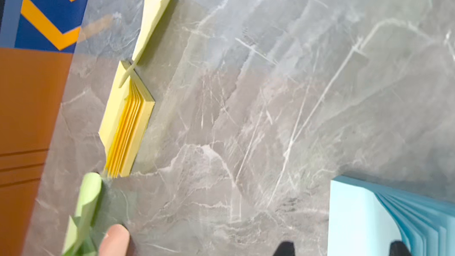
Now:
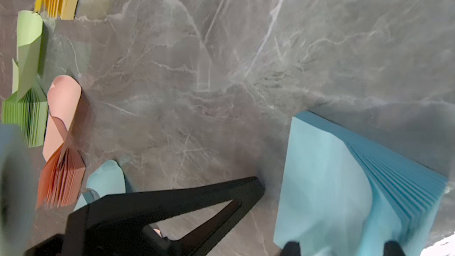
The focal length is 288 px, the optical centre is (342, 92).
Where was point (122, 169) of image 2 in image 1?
out of view
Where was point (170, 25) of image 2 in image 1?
[208, 171]
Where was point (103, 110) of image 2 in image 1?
[147, 252]
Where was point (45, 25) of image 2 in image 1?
[103, 182]
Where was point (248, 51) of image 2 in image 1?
[269, 184]
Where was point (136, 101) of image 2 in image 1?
[178, 239]
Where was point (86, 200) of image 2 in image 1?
out of view
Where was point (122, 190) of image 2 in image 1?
out of view
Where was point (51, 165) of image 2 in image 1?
out of view
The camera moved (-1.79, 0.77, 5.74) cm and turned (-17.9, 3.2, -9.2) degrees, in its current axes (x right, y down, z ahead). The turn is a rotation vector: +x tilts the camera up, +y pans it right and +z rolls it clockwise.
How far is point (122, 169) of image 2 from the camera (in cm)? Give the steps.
Same point in image 1: out of view, so can't triangulate
Estimated depth ≈ 27.6 cm
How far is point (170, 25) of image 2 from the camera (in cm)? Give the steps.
Same point in image 1: (208, 171)
Lens distortion: small, but non-square pixels can throw off triangulation
Estimated depth ≈ 20.0 cm
